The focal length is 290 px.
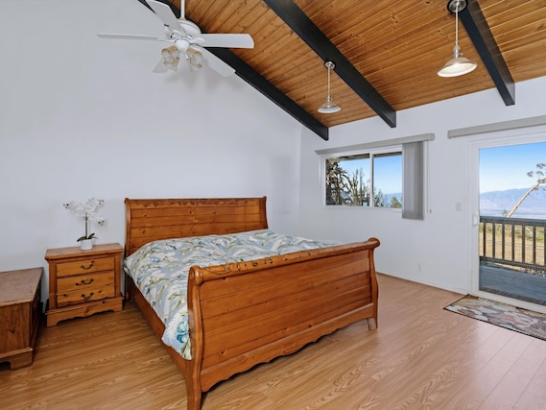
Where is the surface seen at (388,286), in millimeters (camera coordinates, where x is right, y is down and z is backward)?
(1654, 1172, -4172)

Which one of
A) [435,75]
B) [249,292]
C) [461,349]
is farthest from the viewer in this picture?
[435,75]

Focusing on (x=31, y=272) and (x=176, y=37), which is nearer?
(x=176, y=37)

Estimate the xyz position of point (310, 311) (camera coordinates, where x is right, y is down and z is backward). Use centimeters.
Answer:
(31, 88, -240)

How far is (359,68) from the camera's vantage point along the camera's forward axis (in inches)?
155

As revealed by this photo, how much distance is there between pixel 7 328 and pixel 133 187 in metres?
1.99

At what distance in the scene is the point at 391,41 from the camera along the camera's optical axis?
11.1 ft

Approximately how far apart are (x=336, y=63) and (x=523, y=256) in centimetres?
339

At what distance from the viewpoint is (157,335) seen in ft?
7.90

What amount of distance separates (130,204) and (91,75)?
5.22ft

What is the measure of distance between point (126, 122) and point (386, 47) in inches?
132

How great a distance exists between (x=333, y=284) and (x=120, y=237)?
2.75 meters

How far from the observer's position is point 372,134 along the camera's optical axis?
4.82 metres

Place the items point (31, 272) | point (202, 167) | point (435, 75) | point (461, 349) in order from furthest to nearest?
1. point (202, 167)
2. point (435, 75)
3. point (31, 272)
4. point (461, 349)

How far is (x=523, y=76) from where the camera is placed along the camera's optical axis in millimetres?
3280

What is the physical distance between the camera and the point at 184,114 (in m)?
4.20

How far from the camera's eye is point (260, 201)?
4875mm

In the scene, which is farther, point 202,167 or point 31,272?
point 202,167

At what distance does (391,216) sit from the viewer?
15.2 ft

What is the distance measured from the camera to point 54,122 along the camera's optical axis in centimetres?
327

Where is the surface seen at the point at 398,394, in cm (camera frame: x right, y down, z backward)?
(84, 126, -194)

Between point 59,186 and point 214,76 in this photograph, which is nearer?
point 59,186

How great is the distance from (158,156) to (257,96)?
6.84 ft
